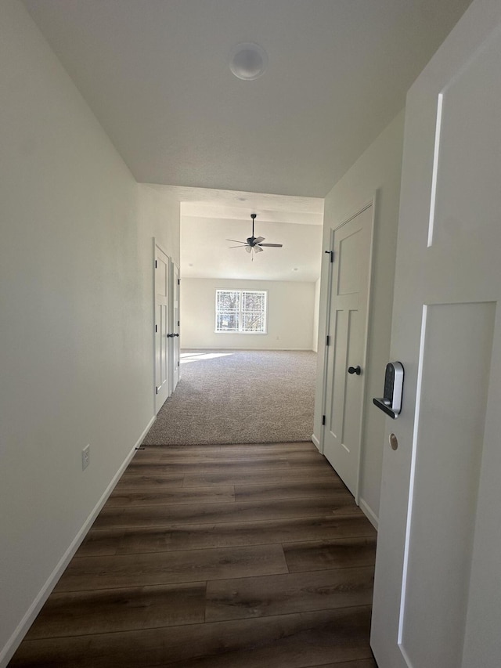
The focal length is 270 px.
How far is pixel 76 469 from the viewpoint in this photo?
1396 mm

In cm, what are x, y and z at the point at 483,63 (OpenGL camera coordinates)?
(50, 58, -57)

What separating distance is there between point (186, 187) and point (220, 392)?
287cm

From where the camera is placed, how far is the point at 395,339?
2.88 ft

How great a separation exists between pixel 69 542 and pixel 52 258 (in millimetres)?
1392

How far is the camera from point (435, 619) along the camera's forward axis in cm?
67

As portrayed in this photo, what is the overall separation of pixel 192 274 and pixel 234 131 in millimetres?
7372

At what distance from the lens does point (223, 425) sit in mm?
2963

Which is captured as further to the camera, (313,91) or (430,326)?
(313,91)

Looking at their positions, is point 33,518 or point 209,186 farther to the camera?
point 209,186

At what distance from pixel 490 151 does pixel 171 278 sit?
3.66 m

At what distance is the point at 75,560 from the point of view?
4.41ft

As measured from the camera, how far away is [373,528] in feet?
5.23

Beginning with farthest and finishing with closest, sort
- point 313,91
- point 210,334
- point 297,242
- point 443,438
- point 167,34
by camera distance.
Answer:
point 210,334
point 297,242
point 313,91
point 167,34
point 443,438

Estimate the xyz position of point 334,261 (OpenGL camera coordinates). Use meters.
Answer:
(0.70, 0.61, -2.22)

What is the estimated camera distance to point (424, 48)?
1086 millimetres

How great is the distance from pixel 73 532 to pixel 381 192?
2.53 m

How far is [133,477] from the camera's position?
2.02 meters

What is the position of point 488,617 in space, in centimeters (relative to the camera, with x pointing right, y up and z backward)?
(46, -55, -51)

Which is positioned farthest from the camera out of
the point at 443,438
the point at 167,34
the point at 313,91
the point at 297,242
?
the point at 297,242

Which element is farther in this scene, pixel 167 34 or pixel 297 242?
pixel 297 242

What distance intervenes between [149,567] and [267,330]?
8181 mm

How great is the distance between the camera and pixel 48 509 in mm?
1169
